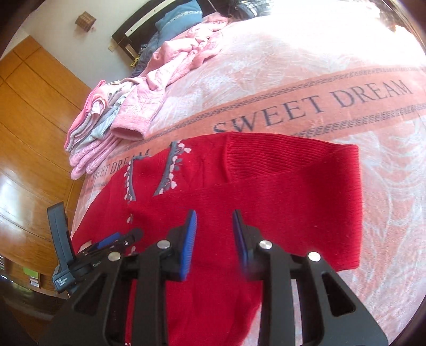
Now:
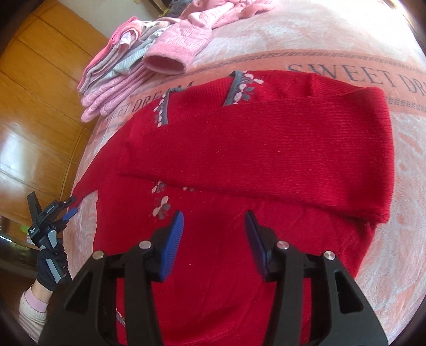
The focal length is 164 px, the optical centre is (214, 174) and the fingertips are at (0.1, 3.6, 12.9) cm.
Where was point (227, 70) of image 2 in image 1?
[170, 138]
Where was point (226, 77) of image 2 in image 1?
[166, 149]
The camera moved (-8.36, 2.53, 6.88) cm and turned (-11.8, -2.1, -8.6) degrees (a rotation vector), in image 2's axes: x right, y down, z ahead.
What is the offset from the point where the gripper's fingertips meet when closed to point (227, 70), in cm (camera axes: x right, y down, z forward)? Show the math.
Same point in image 1: (170, 138)
Lens distortion: too large to triangulate
Depth by eye: about 24.0 cm
Right of the camera: about 2.3 cm
Down from the camera: about -17.9 cm
Offset = (right, down, depth) - fingertips = (2.3, -17.9, 24.0) - (0.1, 3.6, 12.9) = (2.2, -21.5, 11.1) cm
Would closing now pinch that exact spot? no
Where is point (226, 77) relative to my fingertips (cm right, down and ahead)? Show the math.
Same point in image 1: (166, 149)
Lens distortion: too large to triangulate
Depth by eye: about 20.8 cm
Right of the camera: about 1.9 cm
Down from the camera: about -14.1 cm
Offset = (right, down, depth) - fingertips = (1.9, -14.1, 20.8) - (0.1, 3.6, 12.9) = (1.8, -17.7, 7.9) cm
Would closing now pinch that exact spot? no
